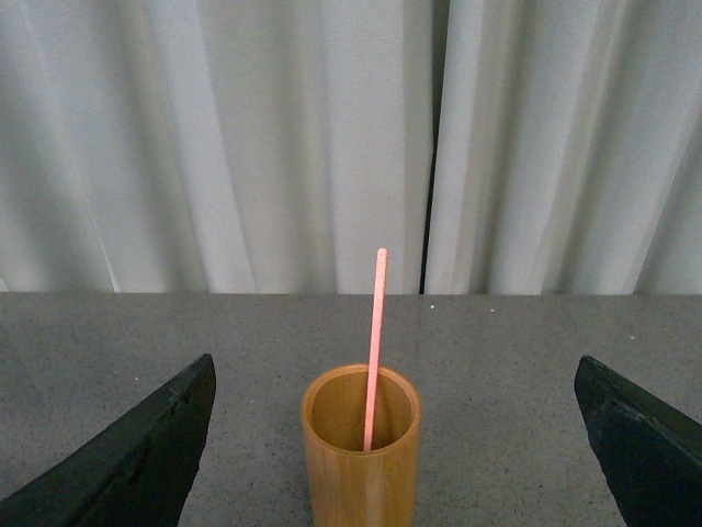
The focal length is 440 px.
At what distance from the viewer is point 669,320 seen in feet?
1.925

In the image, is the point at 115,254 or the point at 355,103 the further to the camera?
the point at 115,254

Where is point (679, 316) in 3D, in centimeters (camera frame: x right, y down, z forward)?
(44.8, 6.5, 59.1)

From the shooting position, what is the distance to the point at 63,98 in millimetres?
507

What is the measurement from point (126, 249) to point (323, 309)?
0.302 meters

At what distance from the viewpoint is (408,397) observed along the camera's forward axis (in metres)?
0.297

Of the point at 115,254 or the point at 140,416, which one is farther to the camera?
the point at 115,254

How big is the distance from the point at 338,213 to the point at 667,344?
1.481 ft

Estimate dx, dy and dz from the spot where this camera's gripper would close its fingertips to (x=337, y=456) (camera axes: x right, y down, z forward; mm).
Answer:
(-17, 90, 160)

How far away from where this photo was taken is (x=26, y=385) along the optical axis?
1.623 ft

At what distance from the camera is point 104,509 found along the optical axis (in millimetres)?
62

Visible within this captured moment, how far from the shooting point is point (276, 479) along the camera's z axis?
387mm

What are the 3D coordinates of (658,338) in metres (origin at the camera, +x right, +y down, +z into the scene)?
(0.392, 0.089, 0.552)

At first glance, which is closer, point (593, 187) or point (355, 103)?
point (355, 103)

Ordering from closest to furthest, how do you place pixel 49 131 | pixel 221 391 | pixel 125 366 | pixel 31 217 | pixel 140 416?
pixel 140 416 < pixel 221 391 < pixel 125 366 < pixel 49 131 < pixel 31 217

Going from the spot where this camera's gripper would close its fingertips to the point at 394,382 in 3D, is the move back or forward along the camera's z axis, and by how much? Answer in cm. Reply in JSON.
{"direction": "forward", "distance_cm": 21.1}

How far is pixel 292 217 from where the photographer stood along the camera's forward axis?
61.0 centimetres

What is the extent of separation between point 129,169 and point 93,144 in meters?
0.049

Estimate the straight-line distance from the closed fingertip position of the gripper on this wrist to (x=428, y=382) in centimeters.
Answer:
41.1

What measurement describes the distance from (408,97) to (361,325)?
0.954 feet

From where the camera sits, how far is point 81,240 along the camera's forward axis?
0.665m

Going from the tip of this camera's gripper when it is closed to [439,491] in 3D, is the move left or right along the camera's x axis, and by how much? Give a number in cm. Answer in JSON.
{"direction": "right", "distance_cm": 6.8}

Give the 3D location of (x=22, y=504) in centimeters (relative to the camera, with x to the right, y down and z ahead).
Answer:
(-4.5, 3.2, 5.9)

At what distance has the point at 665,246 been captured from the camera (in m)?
0.628

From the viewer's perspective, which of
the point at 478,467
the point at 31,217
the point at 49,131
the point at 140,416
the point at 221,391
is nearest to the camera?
the point at 140,416

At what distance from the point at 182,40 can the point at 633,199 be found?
586mm

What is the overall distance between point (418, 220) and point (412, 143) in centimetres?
10.9
